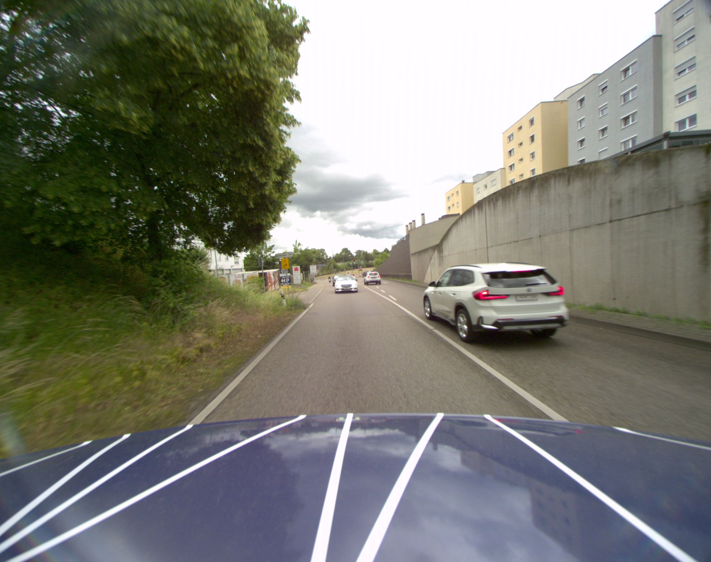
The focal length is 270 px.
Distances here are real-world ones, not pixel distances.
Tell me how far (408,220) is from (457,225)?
35068mm

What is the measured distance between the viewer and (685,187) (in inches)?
206

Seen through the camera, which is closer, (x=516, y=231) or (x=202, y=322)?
(x=202, y=322)

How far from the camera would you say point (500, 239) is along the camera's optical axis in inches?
471

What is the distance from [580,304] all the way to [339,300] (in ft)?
43.6

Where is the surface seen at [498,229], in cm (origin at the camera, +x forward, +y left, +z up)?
(1211, -641, 233)

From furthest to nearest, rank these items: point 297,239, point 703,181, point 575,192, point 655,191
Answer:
point 297,239
point 575,192
point 655,191
point 703,181

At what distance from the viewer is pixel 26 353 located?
3571 millimetres

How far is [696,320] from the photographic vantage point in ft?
17.0

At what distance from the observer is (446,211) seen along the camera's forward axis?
3391 cm

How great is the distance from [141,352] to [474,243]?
14748 millimetres

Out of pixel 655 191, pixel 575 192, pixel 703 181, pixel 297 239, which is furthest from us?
pixel 297 239

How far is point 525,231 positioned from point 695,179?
5059mm

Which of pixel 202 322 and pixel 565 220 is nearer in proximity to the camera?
pixel 202 322

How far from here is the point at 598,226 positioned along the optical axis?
23.6 ft

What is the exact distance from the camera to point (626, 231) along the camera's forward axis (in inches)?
252

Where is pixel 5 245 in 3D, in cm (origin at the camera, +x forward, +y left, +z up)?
(650, 875, 89)

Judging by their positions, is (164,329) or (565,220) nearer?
(164,329)

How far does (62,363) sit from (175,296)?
9.42 ft

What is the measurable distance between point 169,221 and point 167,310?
3466 millimetres

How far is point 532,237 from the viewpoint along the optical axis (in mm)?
9825

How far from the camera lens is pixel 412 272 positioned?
31884mm

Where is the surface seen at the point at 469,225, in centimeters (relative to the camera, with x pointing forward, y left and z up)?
(1503, -638, 309)
